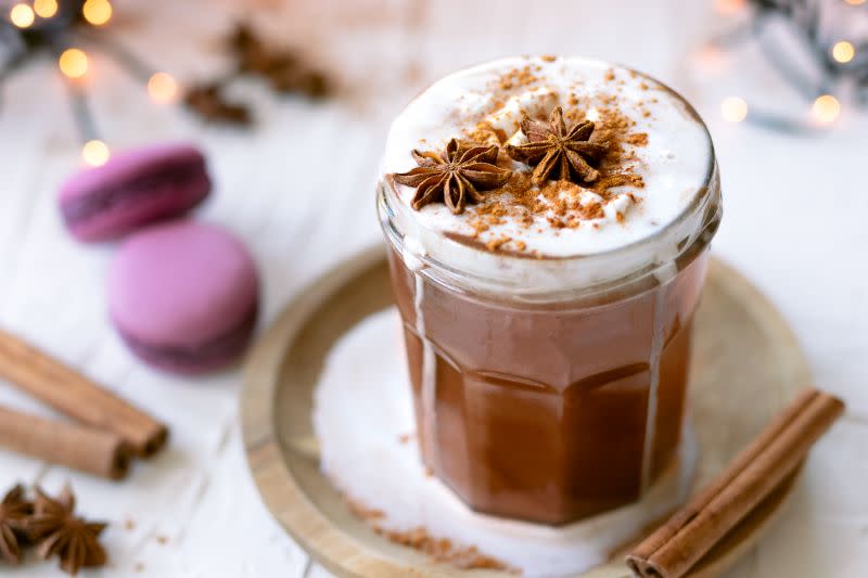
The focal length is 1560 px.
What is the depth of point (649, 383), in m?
0.360
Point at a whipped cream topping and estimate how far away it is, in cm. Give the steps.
Position in the image: (558, 206)
Edges: (382, 167), (711, 151)
Size in pixels = sqrt((711 - 382)^2 + (167 - 151)^2) = 329 px
Real size ≈ 7.3 cm
Depth = focal length * real size / size in pixels = 1560 * 7.3 / 329 = 34.6 cm
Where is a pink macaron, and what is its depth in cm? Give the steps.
Position in the image: (133, 191)
Edges: (63, 216), (205, 166)
Size in pixels = sqrt((205 - 63)^2 + (216 - 166)^2) = 151 px
Real size ≈ 4.3 cm
Depth = focal length * real size / size in pixels = 1560 * 4.3 / 151 = 44.4 cm
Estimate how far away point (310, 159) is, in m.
0.508
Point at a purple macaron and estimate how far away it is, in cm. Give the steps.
Position in the image: (184, 296)
Edges: (133, 234), (237, 359)
Size in pixels = sqrt((237 - 133)^2 + (359 - 234)^2) = 163 px
Real size ≈ 4.4 cm
Depth = focal length * real size / size in pixels = 1560 * 4.4 / 163 = 42.1 cm
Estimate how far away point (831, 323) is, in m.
0.430
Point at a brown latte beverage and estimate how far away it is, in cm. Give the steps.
Position in the image: (548, 279)
Edges: (548, 58), (548, 523)
Size in pixels = 523 - 58 = 465 px
Real size ≈ 10.4 cm
Depth = focal length * real size / size in pixels = 1560 * 10.4 / 465 = 34.9 cm
